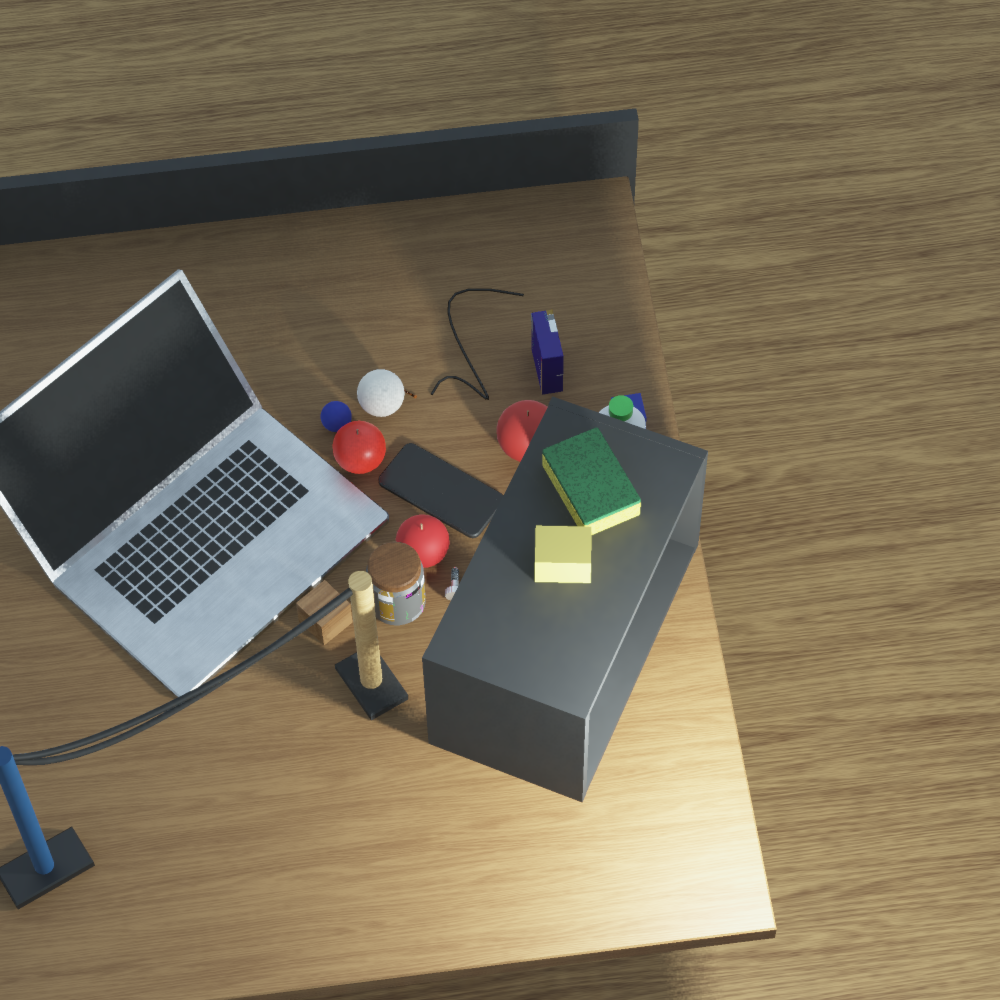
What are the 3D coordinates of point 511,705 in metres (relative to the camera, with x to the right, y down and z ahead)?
(0.013, 0.231, 2.974)

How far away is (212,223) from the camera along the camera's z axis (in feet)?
11.690

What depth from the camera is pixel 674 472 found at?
3.092 m

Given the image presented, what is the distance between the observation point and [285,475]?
3338mm

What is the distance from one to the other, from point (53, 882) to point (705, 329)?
163.7cm

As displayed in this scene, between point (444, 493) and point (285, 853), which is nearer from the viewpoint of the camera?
point (285, 853)

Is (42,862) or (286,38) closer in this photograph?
(42,862)

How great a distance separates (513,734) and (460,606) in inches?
6.45

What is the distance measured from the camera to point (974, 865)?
12.356 feet

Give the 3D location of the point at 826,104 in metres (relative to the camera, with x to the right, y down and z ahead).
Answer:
(0.556, -0.673, 4.494)

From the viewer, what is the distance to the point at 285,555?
10.757ft

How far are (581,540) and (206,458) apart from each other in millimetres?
597

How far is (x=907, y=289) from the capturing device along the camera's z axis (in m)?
4.291

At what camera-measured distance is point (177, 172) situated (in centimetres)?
346.6

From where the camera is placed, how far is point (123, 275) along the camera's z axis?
352.0 cm

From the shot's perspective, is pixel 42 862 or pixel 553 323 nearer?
pixel 42 862

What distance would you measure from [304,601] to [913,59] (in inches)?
73.34
